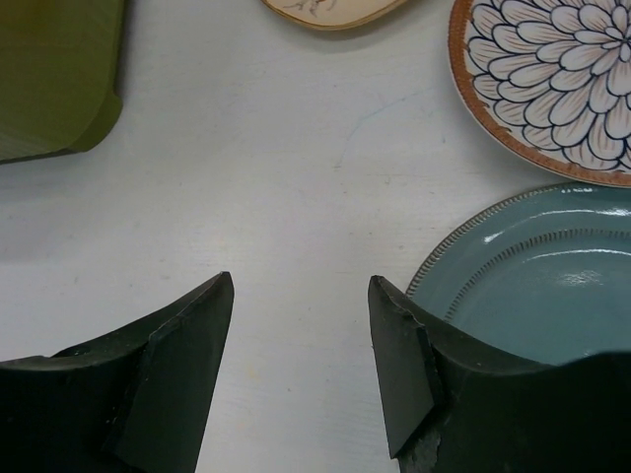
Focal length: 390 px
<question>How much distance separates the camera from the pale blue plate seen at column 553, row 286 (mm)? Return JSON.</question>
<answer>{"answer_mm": 221}</answer>
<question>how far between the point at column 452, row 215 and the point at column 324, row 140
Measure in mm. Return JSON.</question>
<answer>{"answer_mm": 111}</answer>
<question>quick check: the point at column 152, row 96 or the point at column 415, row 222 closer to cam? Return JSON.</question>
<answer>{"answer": "point at column 415, row 222"}</answer>
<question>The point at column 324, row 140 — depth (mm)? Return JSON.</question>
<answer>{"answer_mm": 298}</answer>
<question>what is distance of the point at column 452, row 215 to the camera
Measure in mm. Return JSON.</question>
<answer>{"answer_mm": 256}</answer>
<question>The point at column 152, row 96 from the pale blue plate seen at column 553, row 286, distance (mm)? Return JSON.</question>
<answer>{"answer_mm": 368}</answer>
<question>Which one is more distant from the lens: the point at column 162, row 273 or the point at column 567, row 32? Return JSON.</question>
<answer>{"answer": "point at column 162, row 273"}</answer>
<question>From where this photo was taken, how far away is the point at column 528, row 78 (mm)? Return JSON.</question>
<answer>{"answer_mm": 245}</answer>
